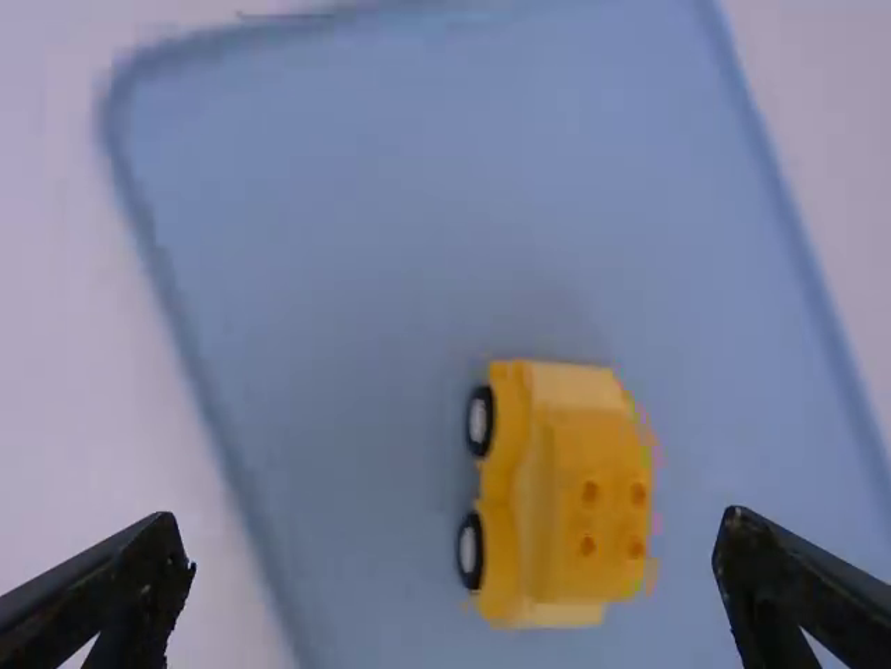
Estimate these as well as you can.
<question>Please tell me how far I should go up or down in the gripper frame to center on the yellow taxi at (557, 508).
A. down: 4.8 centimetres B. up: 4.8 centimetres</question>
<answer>A. down: 4.8 centimetres</answer>
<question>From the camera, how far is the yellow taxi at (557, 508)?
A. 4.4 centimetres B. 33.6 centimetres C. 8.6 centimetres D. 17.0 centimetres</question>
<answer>D. 17.0 centimetres</answer>
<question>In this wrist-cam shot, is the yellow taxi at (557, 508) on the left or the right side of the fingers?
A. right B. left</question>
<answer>A. right</answer>
